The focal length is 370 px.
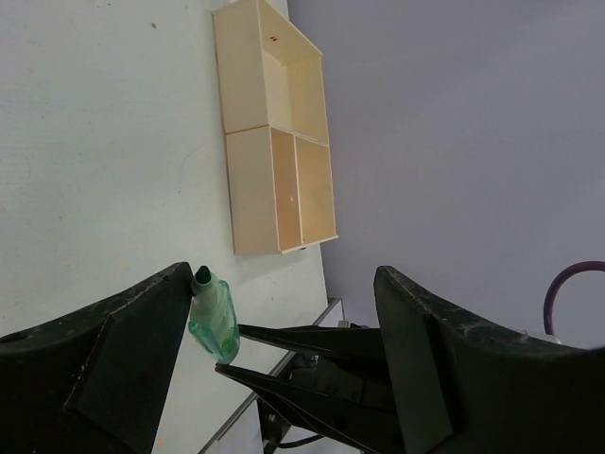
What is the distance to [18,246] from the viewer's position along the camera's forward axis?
0.880ft

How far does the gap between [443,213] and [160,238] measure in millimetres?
564

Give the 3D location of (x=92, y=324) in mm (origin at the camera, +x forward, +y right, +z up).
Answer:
(84, -47, -22)

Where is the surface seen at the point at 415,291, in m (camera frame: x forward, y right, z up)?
(0.111, 0.036, -0.018)

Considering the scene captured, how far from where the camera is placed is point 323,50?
766 mm

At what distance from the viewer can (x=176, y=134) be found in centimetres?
42.3

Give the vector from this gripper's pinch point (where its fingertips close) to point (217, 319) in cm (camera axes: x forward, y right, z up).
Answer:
(3.0, -3.2, -2.6)

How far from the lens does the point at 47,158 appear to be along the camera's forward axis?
0.952ft

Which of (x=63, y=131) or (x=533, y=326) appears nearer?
(x=63, y=131)

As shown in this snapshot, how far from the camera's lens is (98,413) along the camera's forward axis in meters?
0.081

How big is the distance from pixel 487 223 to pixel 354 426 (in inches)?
24.75

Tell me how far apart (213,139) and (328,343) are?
0.345m

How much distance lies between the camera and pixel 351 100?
76.5 cm

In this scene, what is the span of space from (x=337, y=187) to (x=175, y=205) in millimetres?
463

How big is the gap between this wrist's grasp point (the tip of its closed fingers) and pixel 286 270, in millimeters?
507

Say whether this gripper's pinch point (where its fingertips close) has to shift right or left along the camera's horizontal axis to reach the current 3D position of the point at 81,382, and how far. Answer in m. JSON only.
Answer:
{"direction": "left", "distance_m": 0.038}

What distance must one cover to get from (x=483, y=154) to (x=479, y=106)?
0.291 feet

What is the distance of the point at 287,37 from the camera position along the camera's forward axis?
0.585m

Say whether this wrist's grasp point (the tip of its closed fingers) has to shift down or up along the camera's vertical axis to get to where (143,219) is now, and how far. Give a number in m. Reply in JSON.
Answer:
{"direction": "up", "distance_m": 0.027}

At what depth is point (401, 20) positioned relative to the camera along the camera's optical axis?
2.300 ft

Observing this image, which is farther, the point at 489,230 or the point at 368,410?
the point at 489,230

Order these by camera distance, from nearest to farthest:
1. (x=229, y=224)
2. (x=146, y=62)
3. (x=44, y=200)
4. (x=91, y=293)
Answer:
(x=44, y=200) → (x=91, y=293) → (x=146, y=62) → (x=229, y=224)

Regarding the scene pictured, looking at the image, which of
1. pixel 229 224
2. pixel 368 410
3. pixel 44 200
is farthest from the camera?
pixel 229 224

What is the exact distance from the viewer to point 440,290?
77.8cm

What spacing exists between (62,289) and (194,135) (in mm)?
234

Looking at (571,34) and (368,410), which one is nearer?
(368,410)

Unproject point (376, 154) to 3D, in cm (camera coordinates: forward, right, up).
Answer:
(76.9, 16.9, 15.7)
